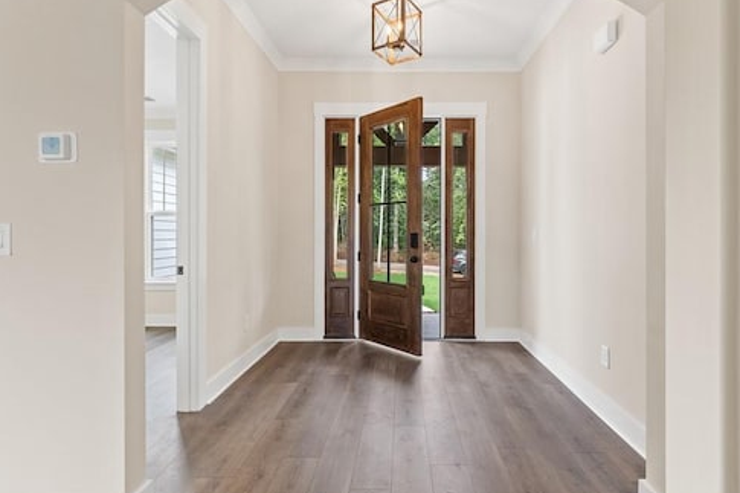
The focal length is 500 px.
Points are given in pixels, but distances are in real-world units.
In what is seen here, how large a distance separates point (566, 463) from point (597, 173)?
1.70 meters

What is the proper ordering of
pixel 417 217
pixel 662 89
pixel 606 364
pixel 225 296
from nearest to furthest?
pixel 662 89 < pixel 606 364 < pixel 225 296 < pixel 417 217

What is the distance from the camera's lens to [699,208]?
1763 millimetres

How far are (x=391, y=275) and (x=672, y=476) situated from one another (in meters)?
3.14

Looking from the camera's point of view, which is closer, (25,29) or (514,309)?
(25,29)

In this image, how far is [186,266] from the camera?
3229mm

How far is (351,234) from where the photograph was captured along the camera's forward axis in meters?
5.17

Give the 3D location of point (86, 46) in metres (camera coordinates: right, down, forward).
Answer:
(-1.05, -0.74, 1.89)

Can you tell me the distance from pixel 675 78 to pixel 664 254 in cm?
65

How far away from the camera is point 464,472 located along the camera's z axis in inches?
90.9

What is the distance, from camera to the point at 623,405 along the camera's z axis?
2688 millimetres

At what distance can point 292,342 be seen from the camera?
5.06m

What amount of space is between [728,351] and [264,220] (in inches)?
148

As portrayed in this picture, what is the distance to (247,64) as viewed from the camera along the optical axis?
13.6 feet

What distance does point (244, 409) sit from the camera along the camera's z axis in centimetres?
320

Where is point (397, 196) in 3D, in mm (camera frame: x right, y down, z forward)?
(267, -482, 4702)

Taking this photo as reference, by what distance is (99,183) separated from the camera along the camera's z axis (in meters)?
1.90

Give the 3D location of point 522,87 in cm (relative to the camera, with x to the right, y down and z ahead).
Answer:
(154, -161, 488)

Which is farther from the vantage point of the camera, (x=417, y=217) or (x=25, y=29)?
(x=417, y=217)

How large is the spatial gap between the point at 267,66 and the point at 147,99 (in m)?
2.06

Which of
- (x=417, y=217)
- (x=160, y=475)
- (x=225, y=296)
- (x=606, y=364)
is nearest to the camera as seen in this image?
(x=160, y=475)

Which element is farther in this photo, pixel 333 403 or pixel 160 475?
pixel 333 403

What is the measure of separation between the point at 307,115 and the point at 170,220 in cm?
260
